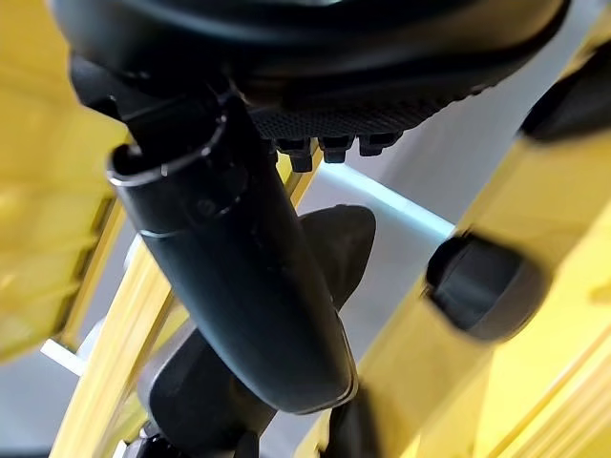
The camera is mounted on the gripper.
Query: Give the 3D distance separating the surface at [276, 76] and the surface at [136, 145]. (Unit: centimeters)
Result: ~2.9cm
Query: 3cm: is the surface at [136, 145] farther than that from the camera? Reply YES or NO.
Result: YES.
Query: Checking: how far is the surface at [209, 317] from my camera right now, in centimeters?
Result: 6.6cm or so.
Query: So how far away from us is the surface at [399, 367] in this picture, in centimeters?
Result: About 49.8cm.
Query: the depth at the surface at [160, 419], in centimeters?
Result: About 20.5cm from the camera.
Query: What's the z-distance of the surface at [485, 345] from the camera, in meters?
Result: 0.334m from the camera.
